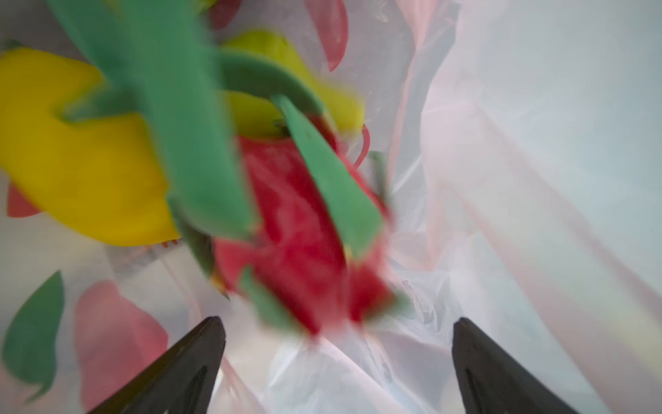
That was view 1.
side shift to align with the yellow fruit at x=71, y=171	Left: 3.7 inches.
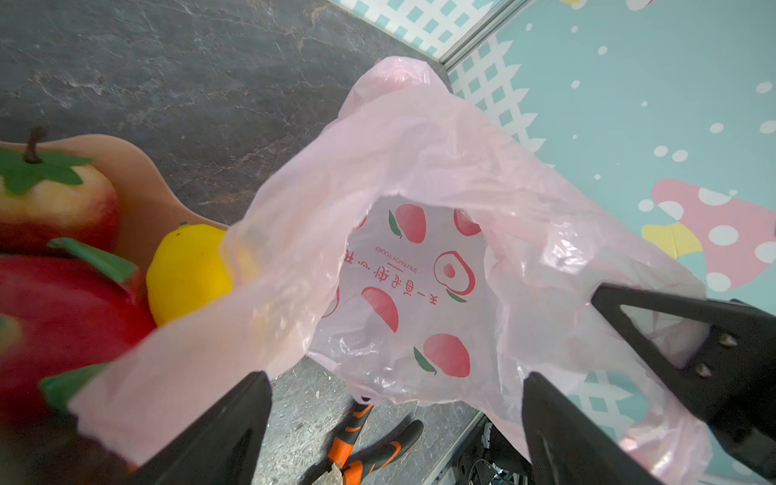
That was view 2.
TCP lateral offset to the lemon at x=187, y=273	Left: 4.6 inches.
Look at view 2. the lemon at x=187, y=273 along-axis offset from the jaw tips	2.8 inches.
